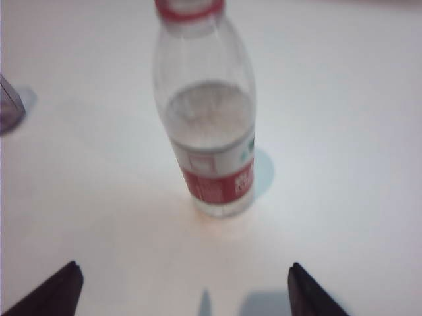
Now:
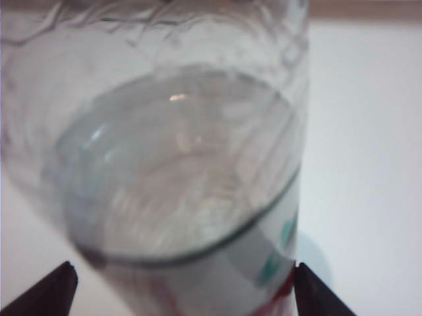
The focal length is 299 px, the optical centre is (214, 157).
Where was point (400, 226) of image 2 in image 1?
[315, 144]
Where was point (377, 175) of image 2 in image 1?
[307, 115]
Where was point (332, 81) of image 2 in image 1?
[286, 45]
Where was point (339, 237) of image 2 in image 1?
[282, 152]
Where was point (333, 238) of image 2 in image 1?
[279, 153]
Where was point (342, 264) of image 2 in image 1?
[282, 166]
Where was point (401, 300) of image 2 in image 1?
[310, 180]
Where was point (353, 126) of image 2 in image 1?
[296, 82]
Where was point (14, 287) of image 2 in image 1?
[93, 192]
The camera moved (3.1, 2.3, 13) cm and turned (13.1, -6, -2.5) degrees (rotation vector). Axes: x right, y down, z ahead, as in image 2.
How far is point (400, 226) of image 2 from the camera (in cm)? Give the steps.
Match in image 1: (315, 144)
Lens distortion: small
Corrected for the turn = (315, 144) rotated by (-13.1, 6, 2.5) degrees = (353, 219)
Shift in x = 353 - 400 = -47 px
Pixels from centre = 353 - 214 = 139 px
Depth = (focal length · move right - pixels from centre · move ahead) / shift = (299 · 3.1 - 139 · 13) / (-47) = (926.9 - 1807) / (-47) = -880.1 / (-47) = 18.7 cm
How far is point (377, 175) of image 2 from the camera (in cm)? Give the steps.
Match in image 1: (307, 115)
Lens distortion: small
Corrected for the turn = (307, 115) rotated by (-13.1, 6, 2.5) degrees = (343, 188)
Shift in x = 343 - 377 = -34 px
Pixels from centre = 343 - 214 = 129 px
Depth = (focal length · move right - pixels from centre · move ahead) / shift = (299 · 3.1 - 129 · 13) / (-34) = (926.9 - 1677) / (-34) = -750.1 / (-34) = 22.1 cm
